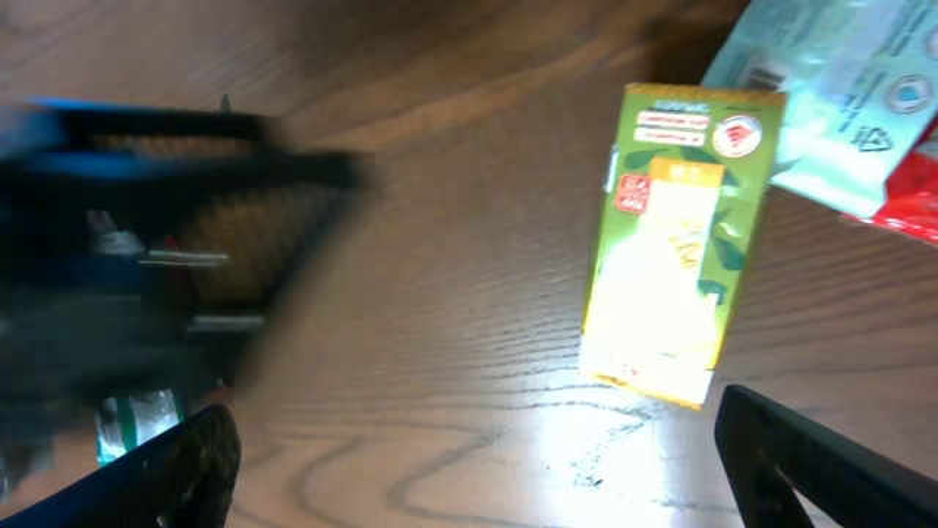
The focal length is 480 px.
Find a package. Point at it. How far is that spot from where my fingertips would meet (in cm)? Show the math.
Where the fingertips would meet: at (463, 436), depth: about 9.5 cm
Package: at (698, 132), depth: about 17.5 cm
Ahead = object depth - fingertip depth = 17.5 - 9.5 = 8.0 cm
Right of the fingertips: about 8.7 cm
Down from the fingertips: about -8.3 cm
Total distance = sqrt(ahead^2 + right^2 + down^2) = sqrt(8.0^2 + 8.7^2 + (-8.3)^2) = 14.4 cm
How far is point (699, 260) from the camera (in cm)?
18.8
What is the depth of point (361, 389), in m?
0.332
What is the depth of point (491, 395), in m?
0.289
